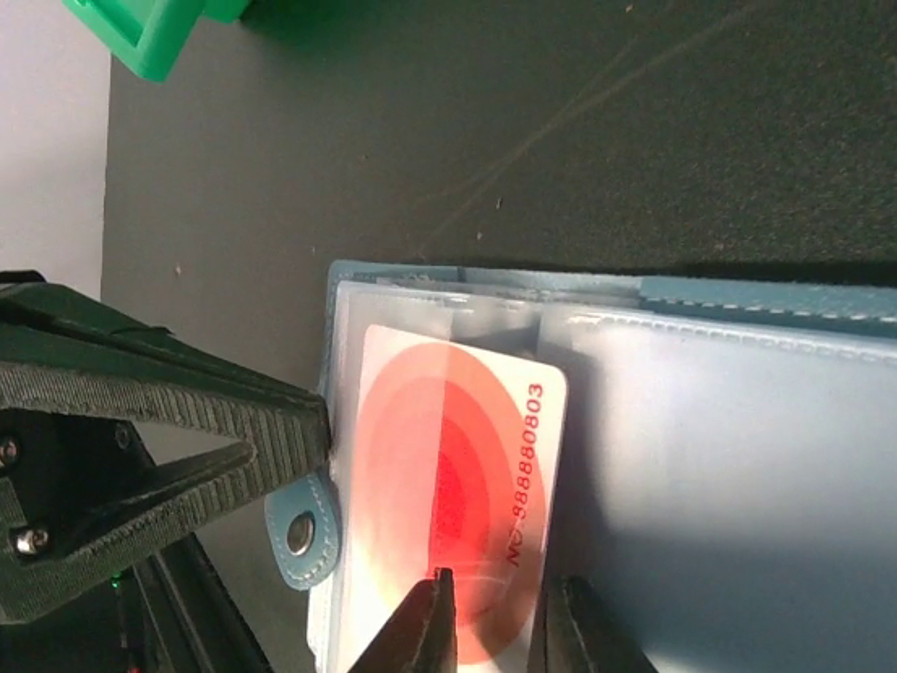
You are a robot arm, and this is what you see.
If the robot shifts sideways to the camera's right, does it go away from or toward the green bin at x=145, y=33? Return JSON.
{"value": "away from"}
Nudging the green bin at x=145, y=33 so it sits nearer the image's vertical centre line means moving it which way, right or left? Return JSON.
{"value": "right"}
